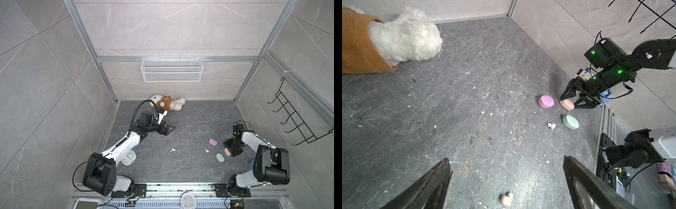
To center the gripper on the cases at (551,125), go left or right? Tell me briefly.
Pretty sure it's right.

